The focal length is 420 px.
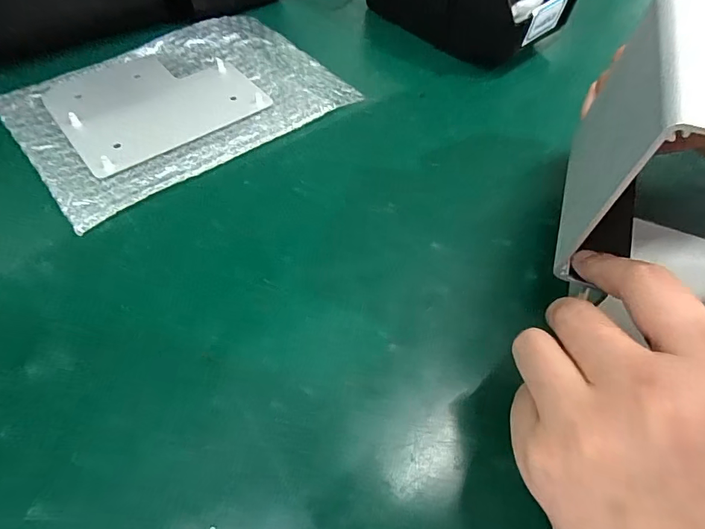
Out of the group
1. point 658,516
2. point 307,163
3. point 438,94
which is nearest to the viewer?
point 658,516

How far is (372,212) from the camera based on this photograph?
0.27 meters

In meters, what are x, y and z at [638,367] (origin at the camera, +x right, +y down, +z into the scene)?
(0.089, 0.032, 0.131)

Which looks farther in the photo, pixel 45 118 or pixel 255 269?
pixel 45 118

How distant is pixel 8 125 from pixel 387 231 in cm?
26.8

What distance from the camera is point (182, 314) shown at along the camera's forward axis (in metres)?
0.22

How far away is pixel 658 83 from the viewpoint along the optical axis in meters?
0.21

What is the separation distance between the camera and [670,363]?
0.13 metres

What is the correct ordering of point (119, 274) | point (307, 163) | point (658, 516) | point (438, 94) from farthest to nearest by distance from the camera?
point (438, 94) → point (307, 163) → point (119, 274) → point (658, 516)

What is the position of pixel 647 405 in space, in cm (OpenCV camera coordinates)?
(8.6, 4.1, 12.2)

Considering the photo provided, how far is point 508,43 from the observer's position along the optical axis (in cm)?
34.2

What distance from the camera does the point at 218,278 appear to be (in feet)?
0.79

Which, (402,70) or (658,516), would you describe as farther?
(402,70)

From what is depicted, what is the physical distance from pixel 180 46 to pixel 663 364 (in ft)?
1.26

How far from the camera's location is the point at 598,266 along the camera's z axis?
0.17 meters

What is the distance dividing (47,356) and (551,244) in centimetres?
28.5

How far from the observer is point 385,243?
0.840ft

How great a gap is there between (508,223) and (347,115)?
0.14 m

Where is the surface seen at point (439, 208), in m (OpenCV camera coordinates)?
(0.057, -0.037, 0.276)

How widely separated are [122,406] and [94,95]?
239 mm

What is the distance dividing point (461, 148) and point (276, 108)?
140 millimetres

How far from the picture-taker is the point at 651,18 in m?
0.19
